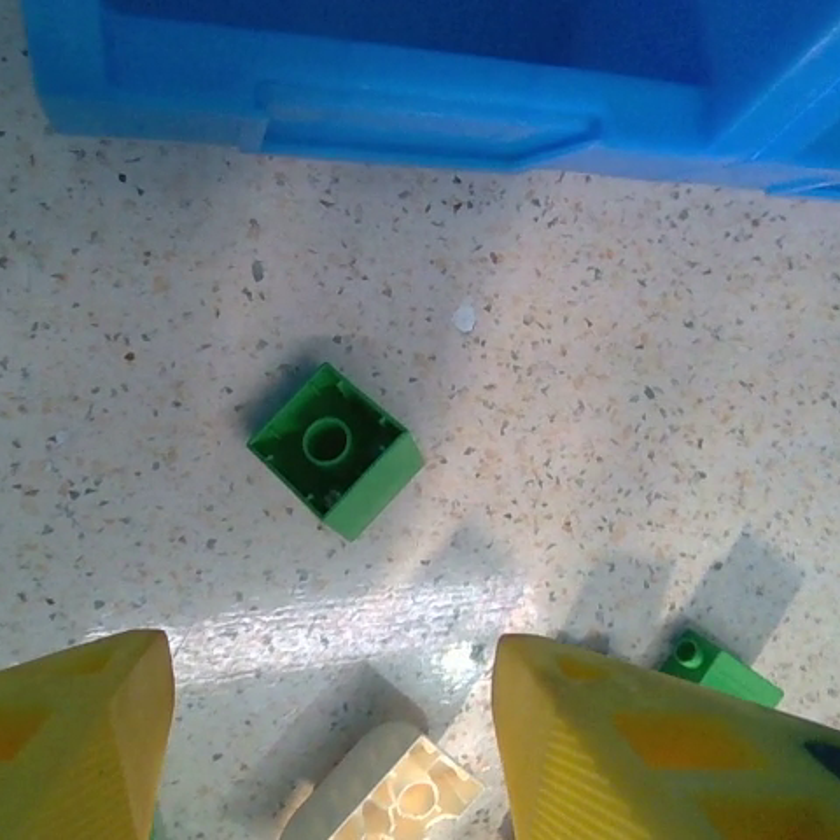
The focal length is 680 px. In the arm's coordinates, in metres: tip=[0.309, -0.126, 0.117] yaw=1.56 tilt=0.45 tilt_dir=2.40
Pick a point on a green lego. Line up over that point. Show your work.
Green lego: pixel (335, 448)
Spot straight below the gripper: (221, 490)
Offset right in the image ~ 0.028 m
Offset up in the image ~ 0.013 m
Image right, in the arm's axes = (cos(yaw), sin(yaw)) = (cos(1.56), sin(1.56)) = (0.011, 1.000)
Image up, in the arm's axes = (-sin(yaw), cos(yaw)) = (-1.000, 0.011)
Move = offset right * image right + offset up * image up = 0.028 * (0.011, 1.000) + 0.013 * (-1.000, 0.011) = (-0.013, 0.028) m
Target = tip + move = (0.309, -0.126) + (-0.013, 0.028) = (0.296, -0.098) m
Length of the move = sqrt((-0.013)**2 + 0.028**2) = 0.031 m
Lined up before moving (within 0.02 m)? 0.031 >= 0.02, so no
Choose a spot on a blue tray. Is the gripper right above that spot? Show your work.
Blue tray: pixel (375, 105)
Spot straight below the gripper: (221, 490)
Offset right in the image ~ 0.024 m
Offset up in the image ~ 0.088 m
Image right, in the arm's axes = (cos(yaw), sin(yaw)) = (cos(1.56), sin(1.56)) = (0.011, 1.000)
Image up, in the arm's axes = (-sin(yaw), cos(yaw)) = (-1.000, 0.011)
Move = offset right * image right + offset up * image up = 0.024 * (0.011, 1.000) + 0.088 * (-1.000, 0.011) = (-0.088, 0.025) m
Target = tip + move = (0.309, -0.126) + (-0.088, 0.025) = (0.221, -0.101) m
Length of the move = sqrt((-0.088)**2 + 0.025**2) = 0.091 m
Lined up (within 0.02 m)? 0.091 >= 0.02, so no
